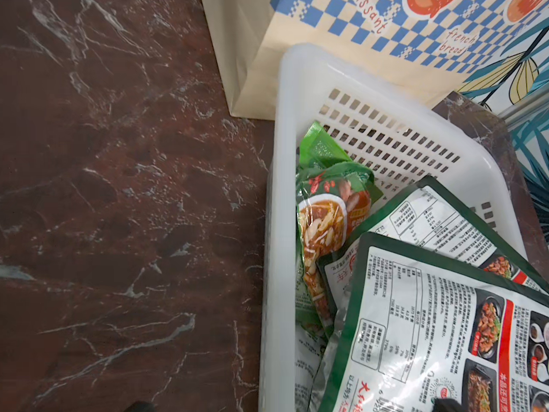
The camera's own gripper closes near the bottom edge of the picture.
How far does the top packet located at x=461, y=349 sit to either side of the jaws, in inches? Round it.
right by 4 inches
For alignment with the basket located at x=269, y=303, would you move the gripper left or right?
left
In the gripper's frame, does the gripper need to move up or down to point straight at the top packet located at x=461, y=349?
down
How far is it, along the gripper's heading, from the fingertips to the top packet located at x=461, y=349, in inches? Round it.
about 3 inches
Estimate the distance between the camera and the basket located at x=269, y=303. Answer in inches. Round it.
about 6 inches
